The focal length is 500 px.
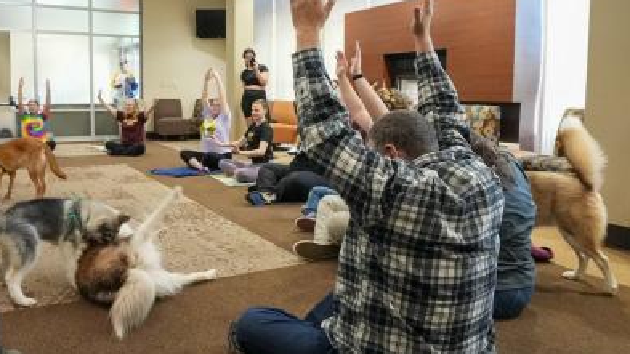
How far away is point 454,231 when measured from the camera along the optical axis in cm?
115

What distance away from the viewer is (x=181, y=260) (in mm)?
2898

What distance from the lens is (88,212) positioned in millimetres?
2240

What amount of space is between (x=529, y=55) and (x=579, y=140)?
10.7ft

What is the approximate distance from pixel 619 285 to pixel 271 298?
6.18ft

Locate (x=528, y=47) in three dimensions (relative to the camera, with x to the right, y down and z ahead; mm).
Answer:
(2252, -1412, 5585)

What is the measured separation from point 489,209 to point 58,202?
1.95 m

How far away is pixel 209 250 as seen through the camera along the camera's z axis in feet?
10.2

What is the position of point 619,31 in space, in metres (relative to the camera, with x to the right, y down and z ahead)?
(2.01, -0.99, 3.55)

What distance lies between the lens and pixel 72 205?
225 cm

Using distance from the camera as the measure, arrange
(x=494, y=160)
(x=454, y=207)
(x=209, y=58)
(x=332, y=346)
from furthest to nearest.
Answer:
(x=209, y=58), (x=494, y=160), (x=332, y=346), (x=454, y=207)

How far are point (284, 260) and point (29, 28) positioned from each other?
31.2ft

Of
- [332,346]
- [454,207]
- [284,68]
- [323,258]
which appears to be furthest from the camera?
[284,68]

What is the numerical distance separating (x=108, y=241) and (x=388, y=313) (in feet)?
4.83

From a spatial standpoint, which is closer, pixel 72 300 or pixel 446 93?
pixel 446 93

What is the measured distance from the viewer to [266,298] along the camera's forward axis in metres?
2.45

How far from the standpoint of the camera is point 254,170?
524 cm

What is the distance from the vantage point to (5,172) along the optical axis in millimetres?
3848

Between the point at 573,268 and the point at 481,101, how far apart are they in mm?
3003

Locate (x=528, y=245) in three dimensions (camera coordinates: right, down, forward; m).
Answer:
(0.94, 0.30, 2.41)

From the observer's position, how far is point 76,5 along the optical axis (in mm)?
10082

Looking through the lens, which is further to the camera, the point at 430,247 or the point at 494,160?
the point at 494,160

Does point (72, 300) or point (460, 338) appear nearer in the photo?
point (460, 338)
